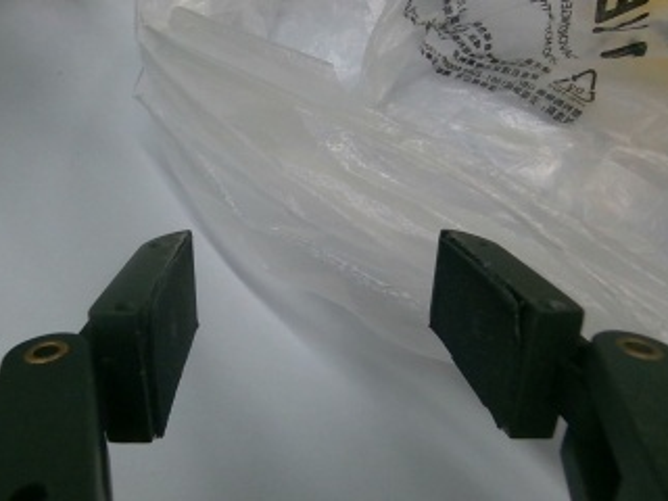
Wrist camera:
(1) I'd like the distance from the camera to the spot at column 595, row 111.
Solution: roughly 178 mm
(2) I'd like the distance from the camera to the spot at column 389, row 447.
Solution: roughly 142 mm
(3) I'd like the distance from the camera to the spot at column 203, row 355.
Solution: roughly 162 mm
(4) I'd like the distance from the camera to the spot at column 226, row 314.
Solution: roughly 167 mm
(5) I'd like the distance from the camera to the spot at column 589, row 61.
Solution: roughly 174 mm
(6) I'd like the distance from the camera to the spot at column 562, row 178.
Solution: roughly 169 mm
